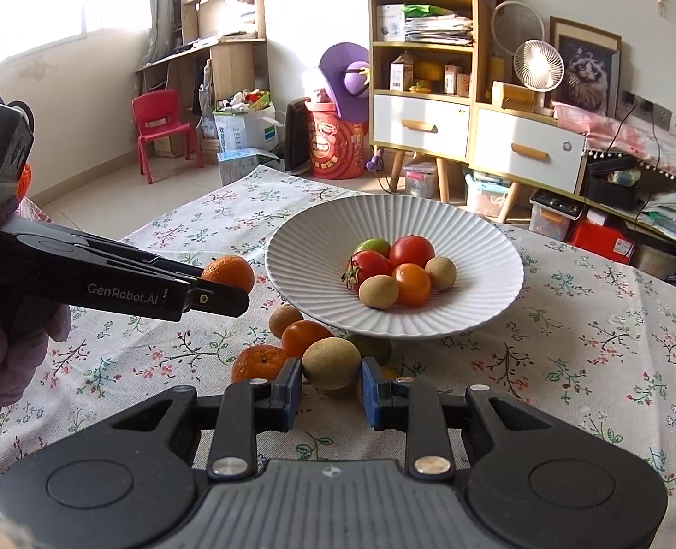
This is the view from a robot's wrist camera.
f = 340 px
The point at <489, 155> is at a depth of 39.3 inches.
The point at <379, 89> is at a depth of 44.2 inches.
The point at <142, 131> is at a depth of 65.0 inches.
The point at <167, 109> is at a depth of 66.8 inches.
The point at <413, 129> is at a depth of 43.7 inches.
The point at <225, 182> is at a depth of 56.6 inches.
